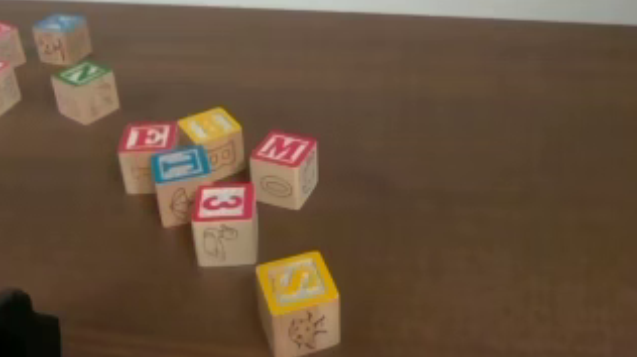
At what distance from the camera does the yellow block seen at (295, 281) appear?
around 289 millimeters
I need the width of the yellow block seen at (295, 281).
around 30 millimeters
